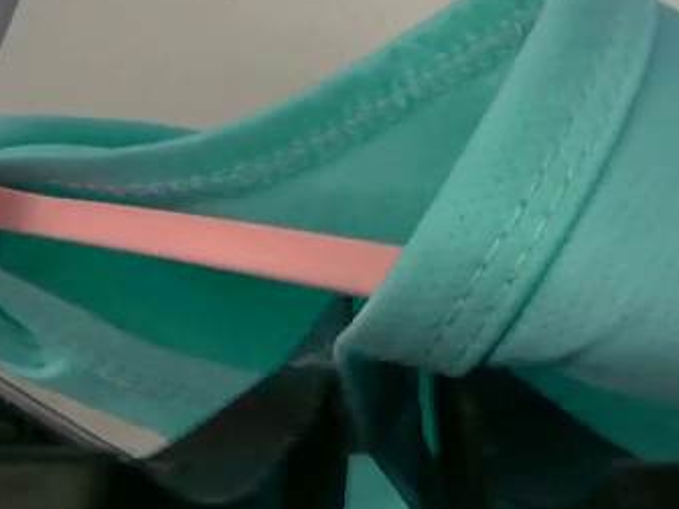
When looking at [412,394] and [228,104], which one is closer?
[412,394]

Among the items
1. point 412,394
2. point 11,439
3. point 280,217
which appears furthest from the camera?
point 11,439

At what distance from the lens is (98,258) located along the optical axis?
0.507ft

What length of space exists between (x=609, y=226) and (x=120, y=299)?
9.7 cm

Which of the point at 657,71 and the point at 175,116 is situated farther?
the point at 175,116

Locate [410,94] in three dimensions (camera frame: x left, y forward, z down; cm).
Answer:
(-1.2, 13.1, -2.7)

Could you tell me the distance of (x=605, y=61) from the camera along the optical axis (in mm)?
98

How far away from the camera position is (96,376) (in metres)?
0.165

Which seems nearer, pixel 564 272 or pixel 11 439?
pixel 564 272

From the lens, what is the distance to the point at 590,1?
100mm

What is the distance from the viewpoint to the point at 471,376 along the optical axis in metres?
0.107

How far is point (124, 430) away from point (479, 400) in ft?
1.868

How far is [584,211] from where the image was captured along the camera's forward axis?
0.097 m

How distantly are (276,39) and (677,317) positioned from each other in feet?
1.843

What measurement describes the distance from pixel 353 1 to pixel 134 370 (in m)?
0.484

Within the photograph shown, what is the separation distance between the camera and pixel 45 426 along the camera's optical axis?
25.75 inches

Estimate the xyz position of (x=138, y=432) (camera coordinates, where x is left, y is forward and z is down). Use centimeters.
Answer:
(14.9, 61.8, 13.2)

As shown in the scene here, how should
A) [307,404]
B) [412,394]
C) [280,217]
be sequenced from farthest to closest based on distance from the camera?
[280,217], [412,394], [307,404]

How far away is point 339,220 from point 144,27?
2.045 feet

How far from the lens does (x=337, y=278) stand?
115 mm

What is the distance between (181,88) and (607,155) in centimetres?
60.7

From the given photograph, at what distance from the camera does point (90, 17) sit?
2.452ft

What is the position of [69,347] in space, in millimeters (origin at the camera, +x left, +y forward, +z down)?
(52, 159, 18)
